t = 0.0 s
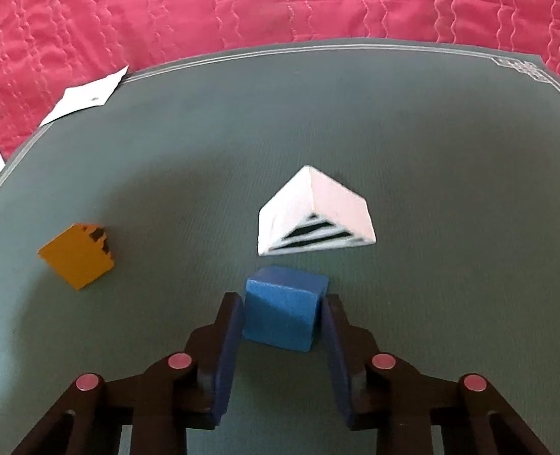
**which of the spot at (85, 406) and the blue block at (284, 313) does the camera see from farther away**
The blue block at (284, 313)

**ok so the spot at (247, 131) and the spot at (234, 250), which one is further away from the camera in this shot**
The spot at (247, 131)

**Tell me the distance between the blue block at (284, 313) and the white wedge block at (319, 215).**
2 inches

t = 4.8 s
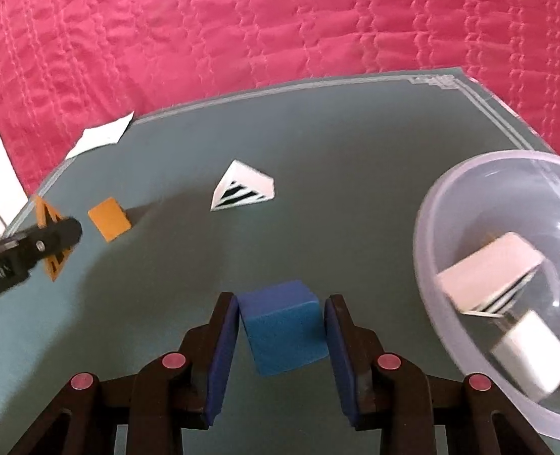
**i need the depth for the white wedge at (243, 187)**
10 inches

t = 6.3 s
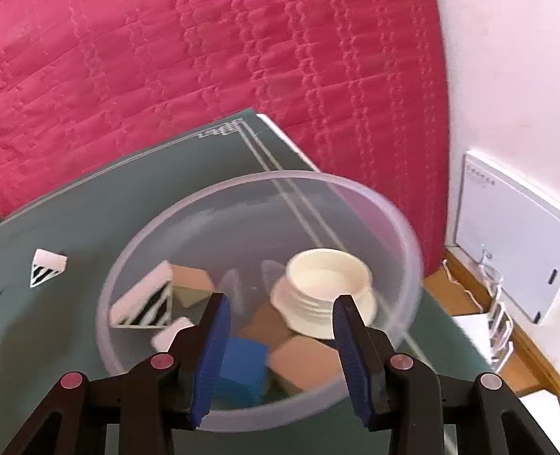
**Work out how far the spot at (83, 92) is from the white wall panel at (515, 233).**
40 inches

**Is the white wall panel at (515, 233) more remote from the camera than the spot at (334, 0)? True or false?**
True

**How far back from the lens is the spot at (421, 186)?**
32 inches

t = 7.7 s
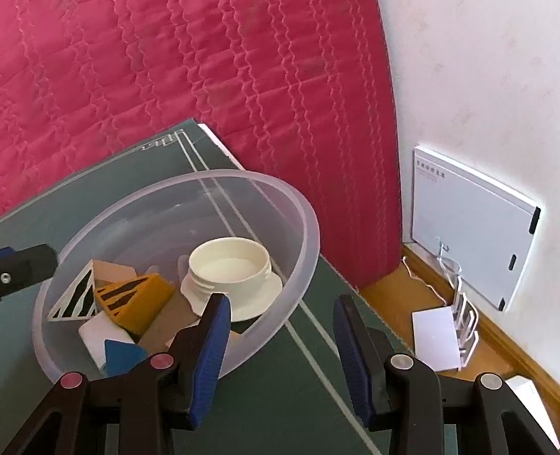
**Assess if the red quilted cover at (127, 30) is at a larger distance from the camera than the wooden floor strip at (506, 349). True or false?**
False

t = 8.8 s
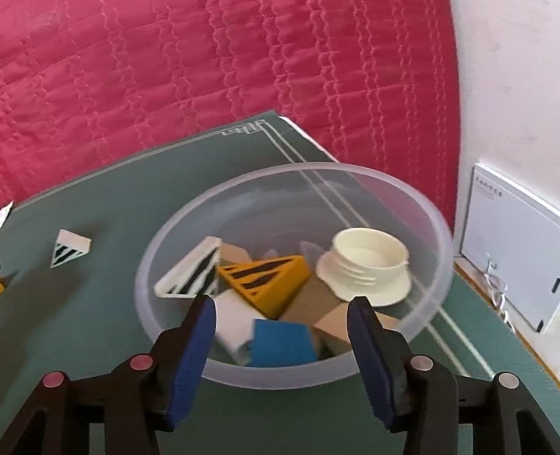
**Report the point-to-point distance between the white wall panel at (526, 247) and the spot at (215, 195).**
30 inches

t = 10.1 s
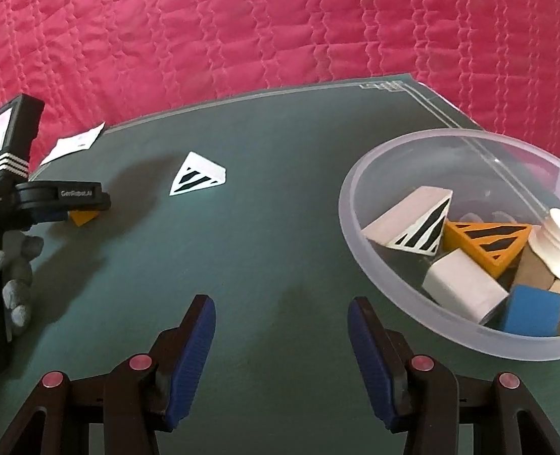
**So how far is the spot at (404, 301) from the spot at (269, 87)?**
21 inches

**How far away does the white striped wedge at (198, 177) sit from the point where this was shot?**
12 inches

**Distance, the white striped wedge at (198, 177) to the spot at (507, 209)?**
11 inches

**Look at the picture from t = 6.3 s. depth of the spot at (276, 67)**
22 inches

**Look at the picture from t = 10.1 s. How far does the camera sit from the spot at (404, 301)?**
5 inches

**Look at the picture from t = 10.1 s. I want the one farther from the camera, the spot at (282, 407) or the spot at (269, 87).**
The spot at (269, 87)

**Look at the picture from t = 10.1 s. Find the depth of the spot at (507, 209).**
8 inches

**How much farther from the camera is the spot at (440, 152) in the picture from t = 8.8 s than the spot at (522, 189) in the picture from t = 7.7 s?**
10 inches

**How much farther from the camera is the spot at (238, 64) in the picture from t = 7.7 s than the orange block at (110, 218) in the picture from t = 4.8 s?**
12 inches

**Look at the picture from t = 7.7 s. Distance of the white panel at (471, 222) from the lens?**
27 inches

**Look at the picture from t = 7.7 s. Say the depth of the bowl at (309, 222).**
8 inches

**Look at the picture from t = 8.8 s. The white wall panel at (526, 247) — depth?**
24 inches

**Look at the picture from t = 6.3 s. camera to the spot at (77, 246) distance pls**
13 inches

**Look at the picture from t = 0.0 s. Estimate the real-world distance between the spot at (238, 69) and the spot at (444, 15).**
11 inches

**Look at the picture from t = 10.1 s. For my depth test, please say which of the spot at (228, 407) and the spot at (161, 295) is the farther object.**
The spot at (161, 295)

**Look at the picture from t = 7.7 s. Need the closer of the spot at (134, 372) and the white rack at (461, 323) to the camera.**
The spot at (134, 372)

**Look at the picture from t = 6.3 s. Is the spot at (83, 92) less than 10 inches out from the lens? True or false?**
False

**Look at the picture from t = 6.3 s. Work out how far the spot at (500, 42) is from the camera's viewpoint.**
18 inches

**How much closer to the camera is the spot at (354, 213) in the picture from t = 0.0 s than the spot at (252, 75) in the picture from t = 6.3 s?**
16 inches

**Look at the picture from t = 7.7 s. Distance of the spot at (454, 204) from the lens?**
28 inches

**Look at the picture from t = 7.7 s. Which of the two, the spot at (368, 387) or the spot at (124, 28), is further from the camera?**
The spot at (124, 28)

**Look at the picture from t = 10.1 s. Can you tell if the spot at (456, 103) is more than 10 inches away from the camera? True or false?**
True

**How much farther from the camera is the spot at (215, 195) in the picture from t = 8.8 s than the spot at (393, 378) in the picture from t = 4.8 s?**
9 inches

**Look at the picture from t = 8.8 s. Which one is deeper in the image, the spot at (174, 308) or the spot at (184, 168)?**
The spot at (184, 168)

